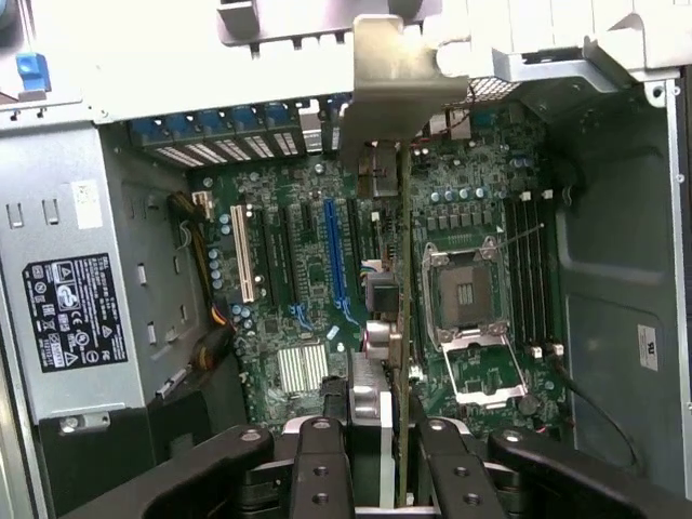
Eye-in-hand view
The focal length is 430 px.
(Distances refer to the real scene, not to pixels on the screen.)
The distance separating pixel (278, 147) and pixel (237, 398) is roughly 21.0 cm.
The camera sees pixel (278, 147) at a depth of 33.6 cm.
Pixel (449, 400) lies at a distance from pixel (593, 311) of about 15.0 cm.
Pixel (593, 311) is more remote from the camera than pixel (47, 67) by 11.2 cm.
